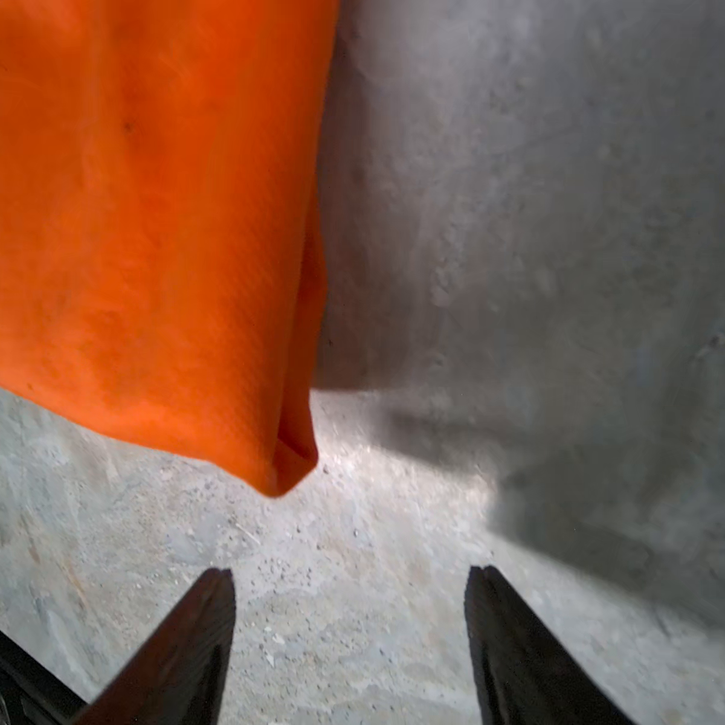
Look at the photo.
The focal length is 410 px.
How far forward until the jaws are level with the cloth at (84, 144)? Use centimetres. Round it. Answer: Around 7 cm.
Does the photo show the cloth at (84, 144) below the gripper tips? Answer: No.
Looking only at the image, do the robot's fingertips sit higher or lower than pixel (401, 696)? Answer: Higher.
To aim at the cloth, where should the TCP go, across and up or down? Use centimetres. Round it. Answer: 8 cm left, then 9 cm up.
